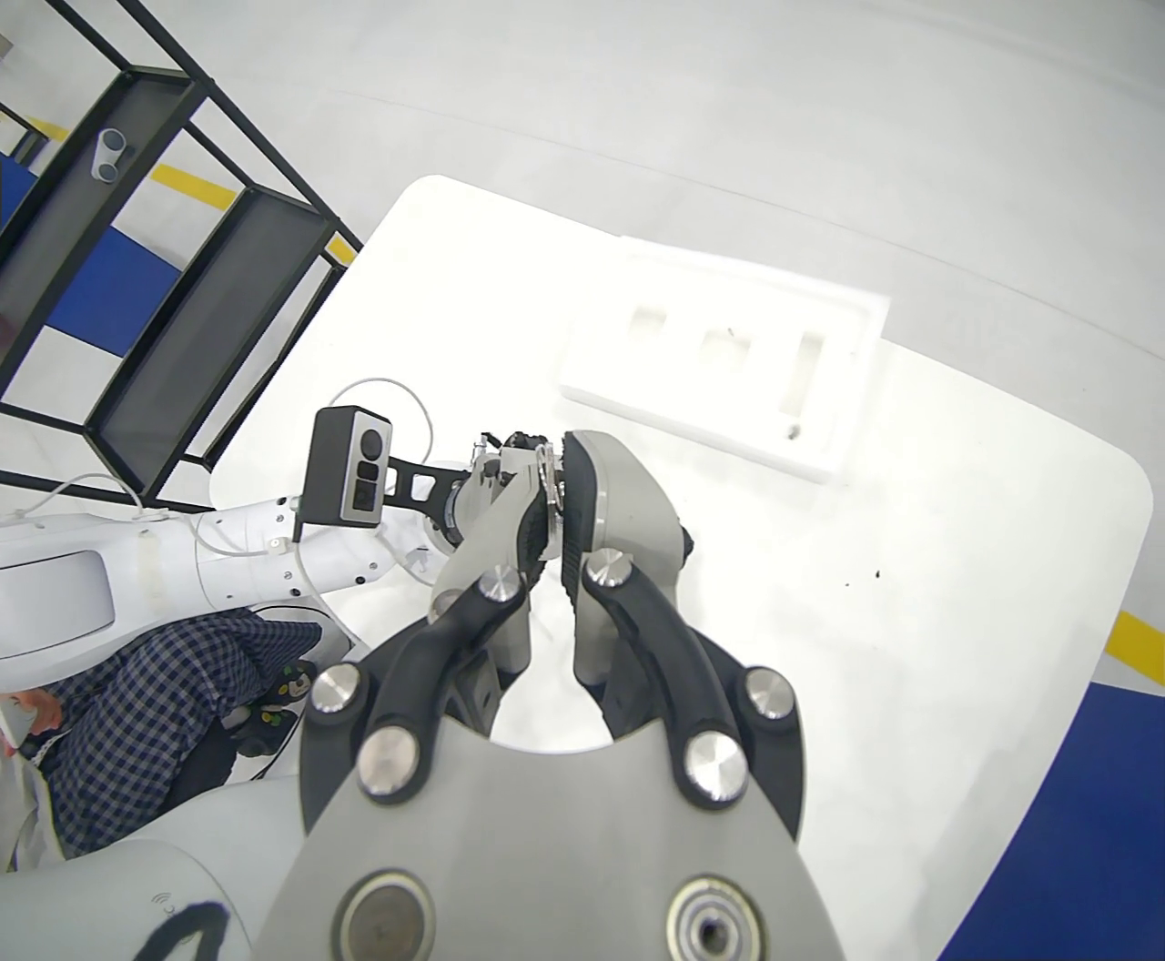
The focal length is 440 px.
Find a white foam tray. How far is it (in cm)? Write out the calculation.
Position in the image: (742, 359)
Edge pixels: (587, 310), (863, 393)
Apparent size = sqrt((863 - 587)^2 + (393 - 310)^2) = 288 px
Real size: about 31.1 cm
Distance = focal length * real size / apparent size = 440 * 31.1 / 288 = 47.5 cm
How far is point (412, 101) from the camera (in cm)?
154.7
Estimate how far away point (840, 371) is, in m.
0.43
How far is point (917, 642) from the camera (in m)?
0.39
